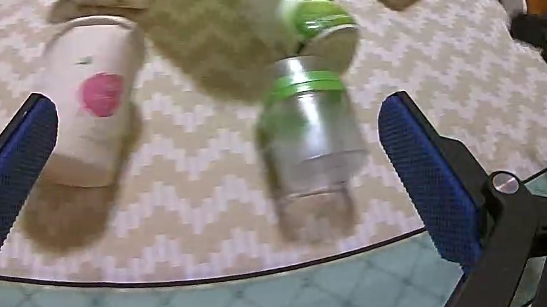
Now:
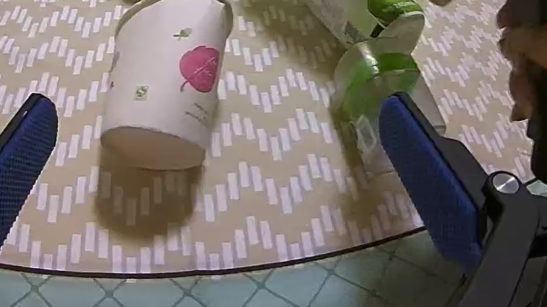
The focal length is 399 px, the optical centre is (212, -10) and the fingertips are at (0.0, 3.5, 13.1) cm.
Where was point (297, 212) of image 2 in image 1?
[208, 233]
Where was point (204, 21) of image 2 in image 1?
[105, 49]
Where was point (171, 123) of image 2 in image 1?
[70, 146]
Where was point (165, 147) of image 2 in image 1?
[71, 167]
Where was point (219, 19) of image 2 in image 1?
[122, 45]
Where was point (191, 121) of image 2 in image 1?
[87, 144]
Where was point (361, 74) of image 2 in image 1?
[279, 94]
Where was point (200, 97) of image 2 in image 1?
[99, 122]
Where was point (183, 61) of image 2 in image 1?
[83, 87]
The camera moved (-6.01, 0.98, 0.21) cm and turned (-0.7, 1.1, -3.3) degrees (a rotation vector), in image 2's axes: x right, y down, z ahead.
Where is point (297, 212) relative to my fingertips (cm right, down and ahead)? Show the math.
In image 1: (208, 233)
Lens distortion: too large to triangulate
Depth by eye ≈ 19.1 cm
Right of the camera ≈ 4.7 cm
Down from the camera ≈ 12.2 cm
Offset = (right, down, depth) − fingertips = (4.7, 12.2, 19.1) − (0.0, 3.5, 13.1) = (4.7, 8.7, 6.0) cm
Would closing now pinch that exact spot? no
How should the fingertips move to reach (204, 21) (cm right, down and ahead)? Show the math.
In image 1: (105, 49)
Lens distortion: small
Without the rotation = (105, 49) rotated by (0.7, -1.1, 3.3) degrees = (94, 38)
Shift in x = 94 − 204 = -110 px
Pixels from centre = 94 − 212 = -118 px
Depth = (focal length × move right − pixels from centre × move ahead) / shift = (399 × (-6.01) − (-118) × 0.21) / (-110) = (-2397.99 − (-24.78)) / (-110) = -2373.21 / (-110) = 21.6 cm
Right of the camera = (x − centre x) × depth / focal length = (204 − 212) × 21.6 / 399 = -0.4 cm
Down from the camera = (y − centre y) × depth / focal length = (21 − (-10)) × 21.6 / 399 = 1.7 cm
Offset = (right, down, depth) − fingertips = (-0.4, 1.7, 21.6) − (0.0, 3.5, 13.1) = (-0.4, -1.8, 8.5) cm
Would closing now pinch that exact spot? no
